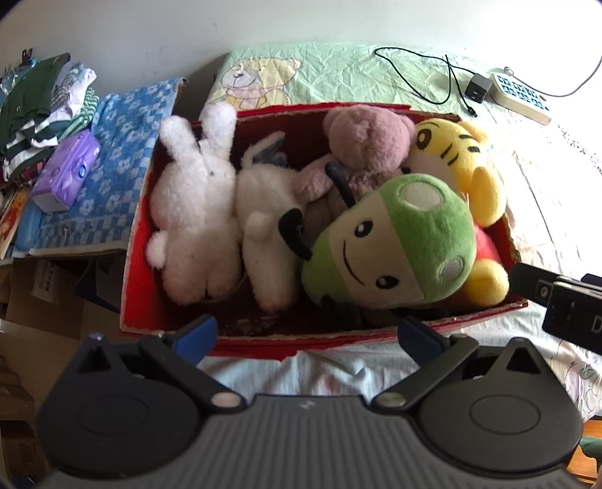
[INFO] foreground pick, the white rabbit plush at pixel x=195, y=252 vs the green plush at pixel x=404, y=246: the green plush
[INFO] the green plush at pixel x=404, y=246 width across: 7.2 centimeters
